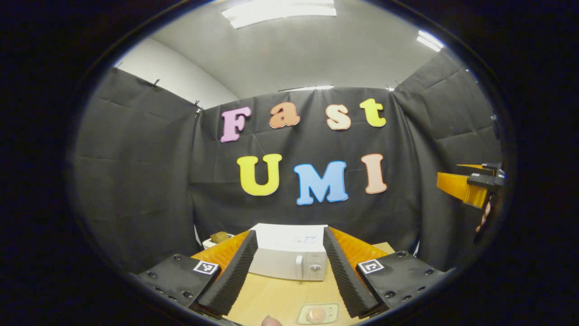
The z-distance from the camera to pixel (190, 186) is 106.0 cm.
The z-distance from the camera to pixel (366, 83) is 208.6 cm.
The z-distance from the camera to pixel (284, 99) is 115.9 cm.
The z-distance from the camera to pixel (309, 193) is 103.6 cm.
The z-distance from the camera to pixel (302, 192) is 103.9 cm.
The z-distance from the camera to pixel (215, 103) is 220.8 cm.
distance from pixel (288, 112) to pixel (215, 103) is roughly 196.8 cm
The range from the camera to pixel (288, 112) is 111.8 cm.
